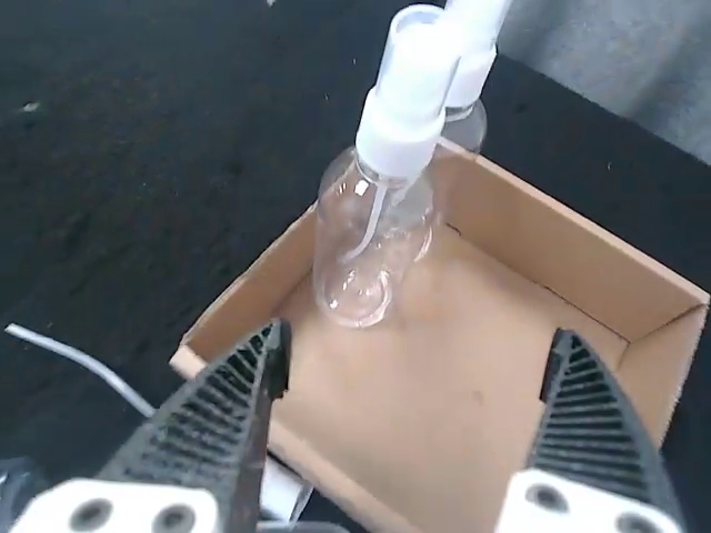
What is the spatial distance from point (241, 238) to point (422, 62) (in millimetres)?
163

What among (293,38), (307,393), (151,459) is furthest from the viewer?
(293,38)

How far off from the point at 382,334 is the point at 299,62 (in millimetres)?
195

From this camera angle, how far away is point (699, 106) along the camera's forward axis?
1.417 feet

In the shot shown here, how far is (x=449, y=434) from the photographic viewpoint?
0.220m

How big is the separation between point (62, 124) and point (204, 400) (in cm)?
27.2

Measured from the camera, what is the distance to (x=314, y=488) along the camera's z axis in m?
0.198

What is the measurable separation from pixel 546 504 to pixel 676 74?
0.465 metres

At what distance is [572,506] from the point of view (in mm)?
80

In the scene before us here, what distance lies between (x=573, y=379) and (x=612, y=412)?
13 millimetres

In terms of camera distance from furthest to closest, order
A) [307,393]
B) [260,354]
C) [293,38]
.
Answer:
[293,38], [307,393], [260,354]

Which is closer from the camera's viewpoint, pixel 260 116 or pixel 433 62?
pixel 433 62

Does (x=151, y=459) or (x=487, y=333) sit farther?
(x=487, y=333)

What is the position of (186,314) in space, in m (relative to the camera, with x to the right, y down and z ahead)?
(-0.078, 0.026, 0.240)

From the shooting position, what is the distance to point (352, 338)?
23.8 cm

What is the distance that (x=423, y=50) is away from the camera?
0.126 m

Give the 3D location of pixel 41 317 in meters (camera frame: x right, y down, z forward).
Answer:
(-0.144, 0.027, 0.237)

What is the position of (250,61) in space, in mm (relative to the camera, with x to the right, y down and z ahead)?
(-65, -130, 330)

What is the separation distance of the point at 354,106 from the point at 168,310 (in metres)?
0.168

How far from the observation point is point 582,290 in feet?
0.810

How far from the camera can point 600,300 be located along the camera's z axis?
0.243 metres

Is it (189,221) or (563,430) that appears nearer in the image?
(563,430)

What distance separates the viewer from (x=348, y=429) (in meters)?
0.219
